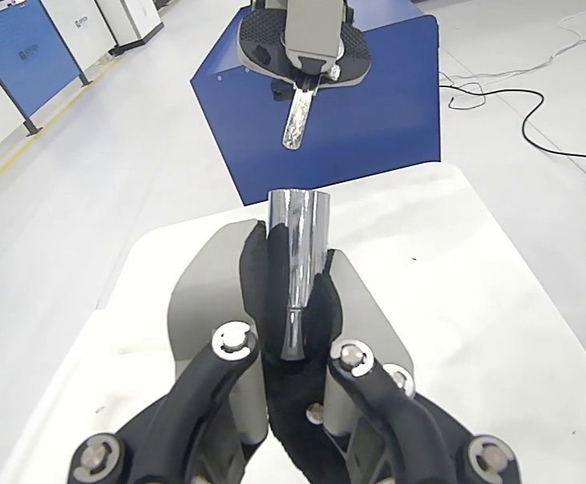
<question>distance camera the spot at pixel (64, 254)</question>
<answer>1.972 meters, roughly.</answer>
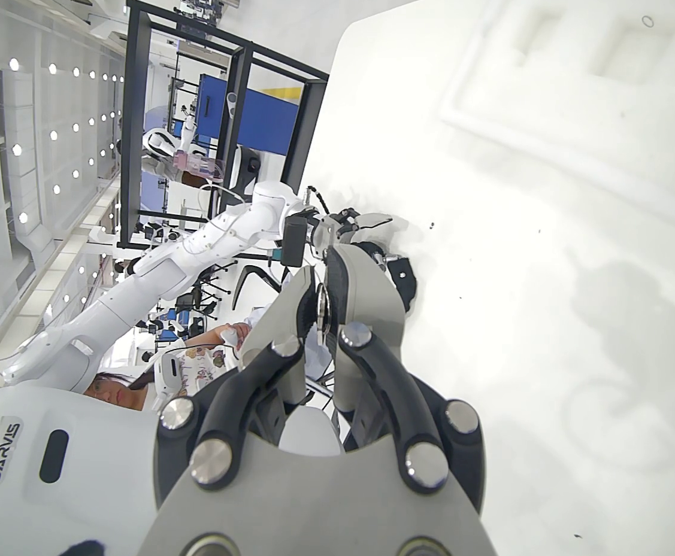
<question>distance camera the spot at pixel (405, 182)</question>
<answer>0.445 meters, roughly.</answer>
